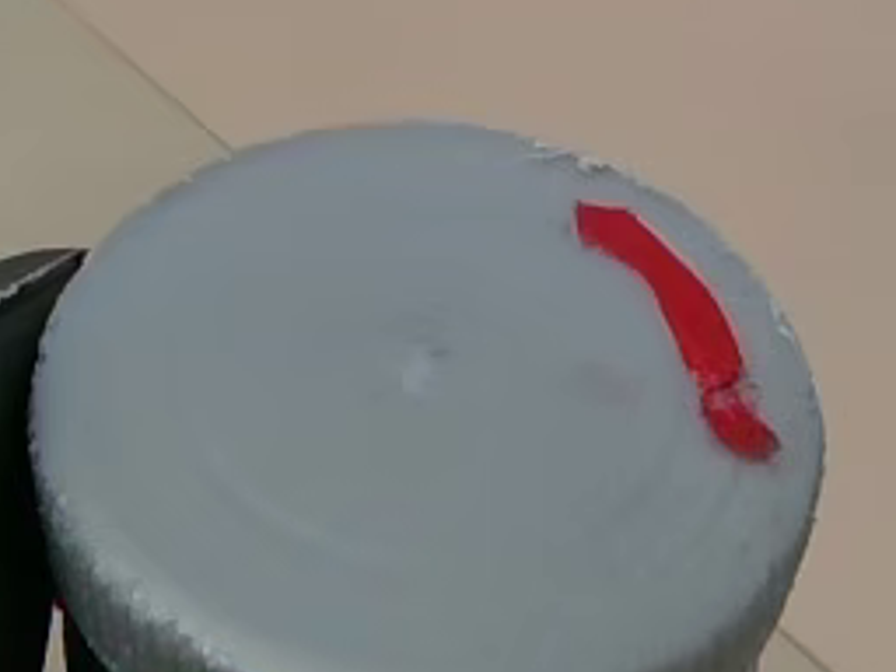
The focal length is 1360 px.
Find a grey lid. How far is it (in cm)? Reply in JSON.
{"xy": [425, 432], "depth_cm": 7.3}
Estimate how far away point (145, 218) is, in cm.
8.6
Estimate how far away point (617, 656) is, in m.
0.069
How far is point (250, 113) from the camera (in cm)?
44.3
